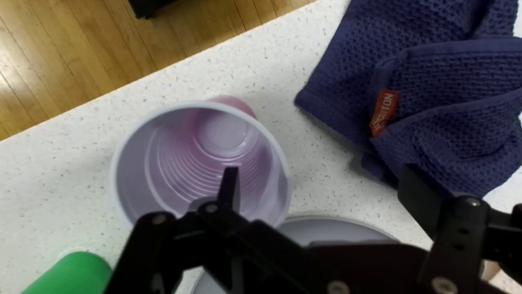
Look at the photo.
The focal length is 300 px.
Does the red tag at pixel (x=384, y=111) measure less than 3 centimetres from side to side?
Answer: yes
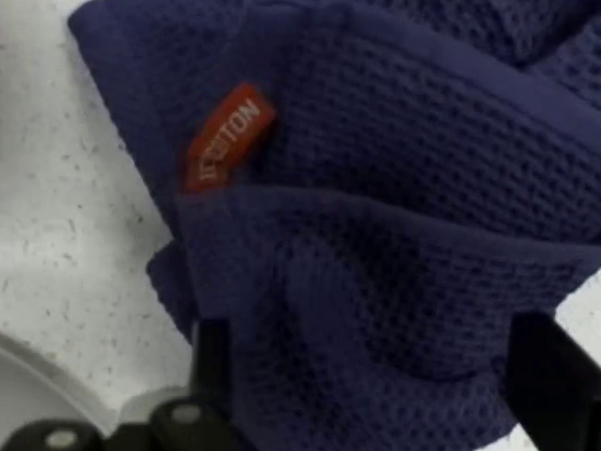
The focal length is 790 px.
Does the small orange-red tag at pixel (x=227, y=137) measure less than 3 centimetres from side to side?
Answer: yes
